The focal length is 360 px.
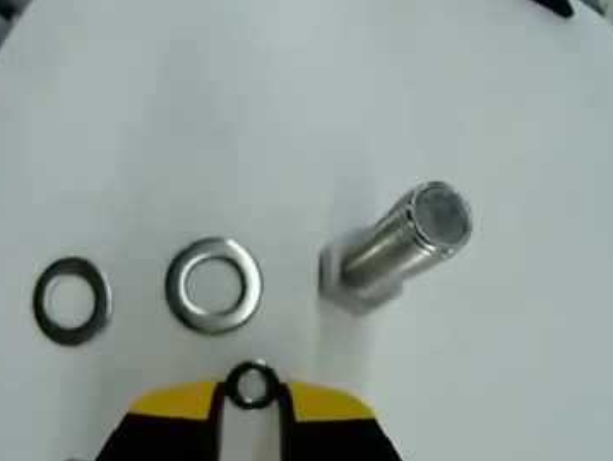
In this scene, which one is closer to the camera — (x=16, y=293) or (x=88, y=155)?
(x=16, y=293)

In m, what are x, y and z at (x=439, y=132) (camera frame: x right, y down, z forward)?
(0.070, -0.049, 0.175)

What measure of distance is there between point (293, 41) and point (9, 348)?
204mm

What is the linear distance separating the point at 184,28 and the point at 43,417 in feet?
0.672

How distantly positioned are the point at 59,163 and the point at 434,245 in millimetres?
154

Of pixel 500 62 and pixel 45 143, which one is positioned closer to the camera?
pixel 45 143

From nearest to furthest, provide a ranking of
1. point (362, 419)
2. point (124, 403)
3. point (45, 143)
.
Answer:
point (362, 419) < point (124, 403) < point (45, 143)

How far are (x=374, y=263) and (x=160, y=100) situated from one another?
0.123 m

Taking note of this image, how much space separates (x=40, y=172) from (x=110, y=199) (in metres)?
0.042

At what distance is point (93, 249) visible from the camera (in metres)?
0.126

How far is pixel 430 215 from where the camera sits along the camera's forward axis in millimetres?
81

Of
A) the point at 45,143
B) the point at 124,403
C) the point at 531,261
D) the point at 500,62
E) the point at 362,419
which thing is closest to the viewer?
the point at 362,419

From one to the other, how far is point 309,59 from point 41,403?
204 millimetres

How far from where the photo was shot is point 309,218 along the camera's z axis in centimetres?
14.7

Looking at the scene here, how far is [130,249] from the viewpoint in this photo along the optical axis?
0.423ft

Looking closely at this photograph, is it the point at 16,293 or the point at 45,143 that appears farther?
the point at 45,143

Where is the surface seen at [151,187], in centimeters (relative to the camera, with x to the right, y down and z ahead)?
(-6.3, -1.8, 13.9)

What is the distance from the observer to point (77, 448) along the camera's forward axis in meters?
0.099

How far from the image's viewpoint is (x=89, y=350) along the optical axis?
11.3 cm

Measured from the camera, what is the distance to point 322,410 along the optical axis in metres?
0.088

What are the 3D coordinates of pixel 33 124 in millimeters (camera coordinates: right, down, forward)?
(-134, -54, 138)

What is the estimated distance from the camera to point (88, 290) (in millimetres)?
120

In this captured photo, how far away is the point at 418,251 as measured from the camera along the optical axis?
0.275ft
